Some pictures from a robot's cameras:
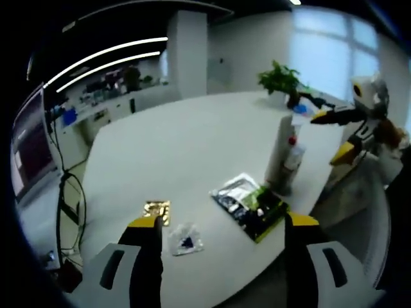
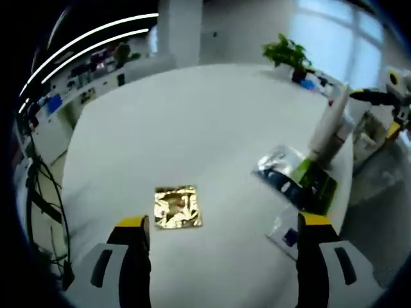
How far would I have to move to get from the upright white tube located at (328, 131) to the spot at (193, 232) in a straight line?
26.2 cm

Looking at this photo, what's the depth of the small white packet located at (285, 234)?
14.7 cm

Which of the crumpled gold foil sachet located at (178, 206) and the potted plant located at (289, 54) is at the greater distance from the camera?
The potted plant

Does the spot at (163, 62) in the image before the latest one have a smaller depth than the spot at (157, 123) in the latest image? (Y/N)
N

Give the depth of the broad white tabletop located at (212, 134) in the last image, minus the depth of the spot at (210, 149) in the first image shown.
-17.9 cm

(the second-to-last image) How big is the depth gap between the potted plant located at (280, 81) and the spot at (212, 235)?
62.1 cm

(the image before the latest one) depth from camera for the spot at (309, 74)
154.8 cm

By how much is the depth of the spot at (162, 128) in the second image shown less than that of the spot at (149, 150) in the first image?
16.4 cm

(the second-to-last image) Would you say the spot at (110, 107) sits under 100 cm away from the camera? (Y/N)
N

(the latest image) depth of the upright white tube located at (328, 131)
17.4 cm

